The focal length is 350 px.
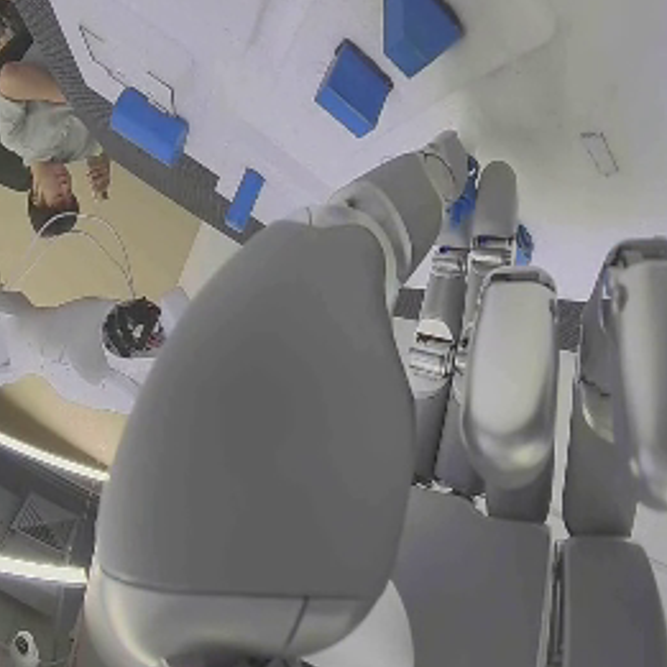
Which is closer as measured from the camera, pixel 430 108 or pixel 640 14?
pixel 640 14

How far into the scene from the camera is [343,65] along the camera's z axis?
0.329ft

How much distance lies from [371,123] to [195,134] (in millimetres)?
210

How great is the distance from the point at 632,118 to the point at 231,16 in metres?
0.150

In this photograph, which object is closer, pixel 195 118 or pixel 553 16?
pixel 553 16

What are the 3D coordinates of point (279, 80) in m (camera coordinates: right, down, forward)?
(-0.027, -0.092, 0.142)

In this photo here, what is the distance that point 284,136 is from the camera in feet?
0.618

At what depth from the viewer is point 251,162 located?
238 millimetres

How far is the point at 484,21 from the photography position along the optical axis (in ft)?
0.232

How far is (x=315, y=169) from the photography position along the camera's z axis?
0.208 meters

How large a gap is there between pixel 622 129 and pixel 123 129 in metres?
0.314

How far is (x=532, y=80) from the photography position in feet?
0.277

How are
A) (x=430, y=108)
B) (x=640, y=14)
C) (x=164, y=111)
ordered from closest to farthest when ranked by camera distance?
(x=640, y=14) → (x=430, y=108) → (x=164, y=111)

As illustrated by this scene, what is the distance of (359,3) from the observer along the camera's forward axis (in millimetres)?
84

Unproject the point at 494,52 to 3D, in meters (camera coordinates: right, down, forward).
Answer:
(0.045, -0.063, 0.077)

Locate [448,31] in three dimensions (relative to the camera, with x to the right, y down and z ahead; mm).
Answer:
(30, -64, 74)

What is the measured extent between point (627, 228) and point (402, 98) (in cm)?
10.8

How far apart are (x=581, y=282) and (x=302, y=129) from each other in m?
0.173

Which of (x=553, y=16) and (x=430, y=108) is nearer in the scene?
(x=553, y=16)

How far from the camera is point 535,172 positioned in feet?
0.387

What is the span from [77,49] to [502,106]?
12.51 inches

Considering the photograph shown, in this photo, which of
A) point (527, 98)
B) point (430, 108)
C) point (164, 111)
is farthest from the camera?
point (164, 111)

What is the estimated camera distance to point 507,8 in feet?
0.210
